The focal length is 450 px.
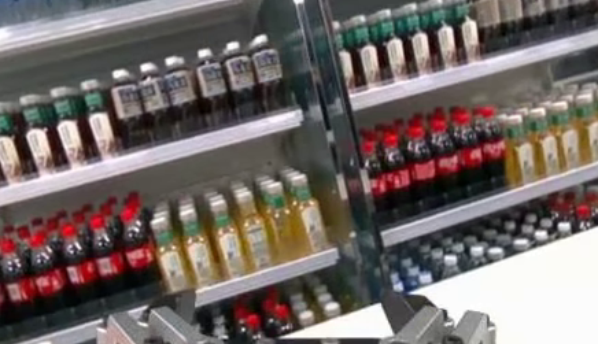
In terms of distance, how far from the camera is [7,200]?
3.218 feet

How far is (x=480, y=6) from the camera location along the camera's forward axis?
4.140 ft

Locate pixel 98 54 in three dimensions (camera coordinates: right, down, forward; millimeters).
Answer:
(-575, -336, 1256)

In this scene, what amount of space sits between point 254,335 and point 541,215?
95.0cm

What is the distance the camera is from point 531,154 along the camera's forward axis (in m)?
1.289

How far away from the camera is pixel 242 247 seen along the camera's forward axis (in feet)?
3.677

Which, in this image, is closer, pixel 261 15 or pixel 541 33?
pixel 261 15

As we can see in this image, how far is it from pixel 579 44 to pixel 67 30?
52.52 inches

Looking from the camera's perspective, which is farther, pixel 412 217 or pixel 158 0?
pixel 412 217

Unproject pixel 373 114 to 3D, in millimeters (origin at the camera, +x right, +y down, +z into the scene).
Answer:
(229, -179, 1450)

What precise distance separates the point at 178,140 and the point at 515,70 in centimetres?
120.8

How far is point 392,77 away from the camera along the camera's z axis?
121.6cm

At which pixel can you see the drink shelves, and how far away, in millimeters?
[235, 136], 1085 millimeters

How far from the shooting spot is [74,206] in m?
1.289

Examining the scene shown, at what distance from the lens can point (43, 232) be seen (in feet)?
3.339

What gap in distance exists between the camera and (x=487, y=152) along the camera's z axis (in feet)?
4.143

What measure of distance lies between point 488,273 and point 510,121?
75.0 cm
